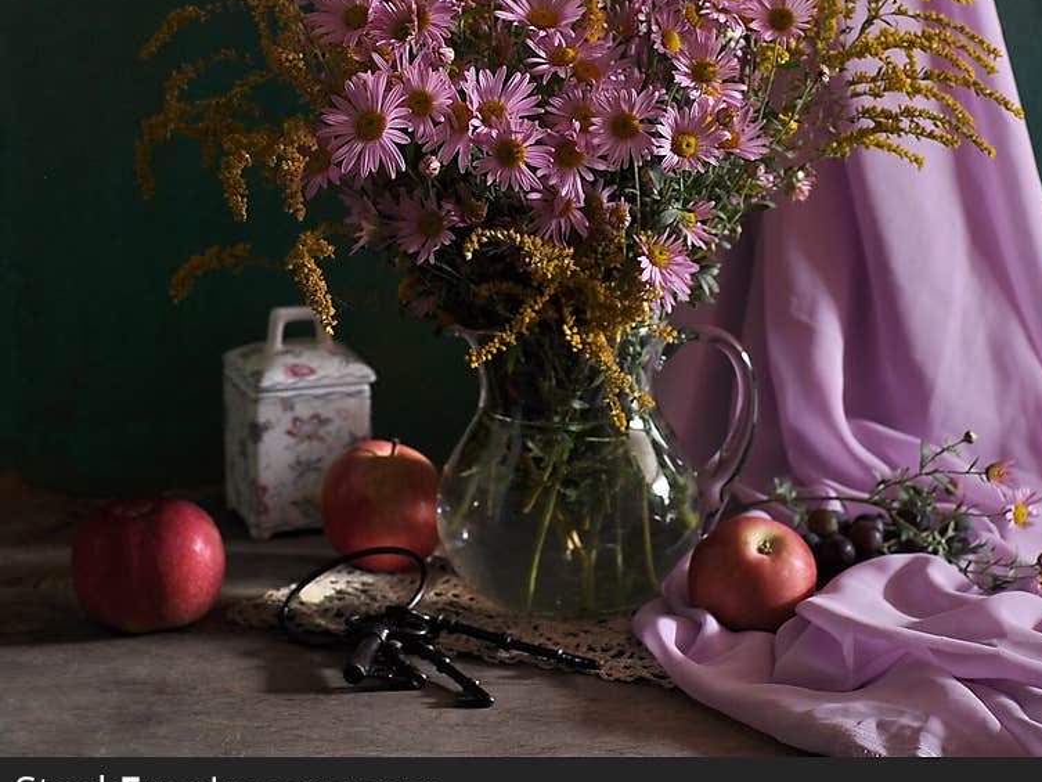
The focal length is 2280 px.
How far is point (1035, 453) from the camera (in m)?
1.337
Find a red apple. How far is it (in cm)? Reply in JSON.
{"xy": [148, 564], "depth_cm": 116.2}
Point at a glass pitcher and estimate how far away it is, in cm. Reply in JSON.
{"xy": [583, 479], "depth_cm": 113.1}
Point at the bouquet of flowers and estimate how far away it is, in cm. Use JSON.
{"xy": [561, 80], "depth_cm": 106.8}
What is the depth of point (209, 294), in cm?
141.8
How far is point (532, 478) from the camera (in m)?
1.130
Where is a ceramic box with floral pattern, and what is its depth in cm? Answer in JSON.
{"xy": [288, 421], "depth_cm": 131.1}
